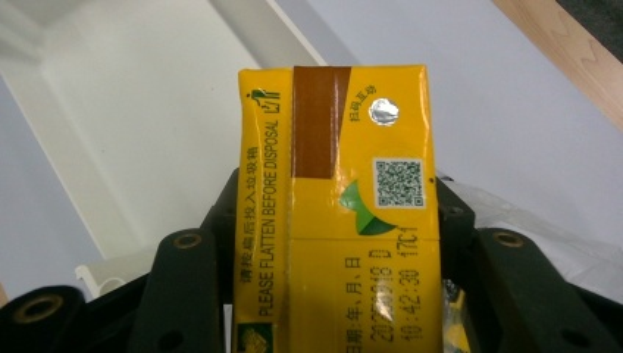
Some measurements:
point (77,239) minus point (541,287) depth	0.21 meters
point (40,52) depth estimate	0.30 meters
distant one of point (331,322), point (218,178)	point (218,178)
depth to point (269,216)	0.07 meters
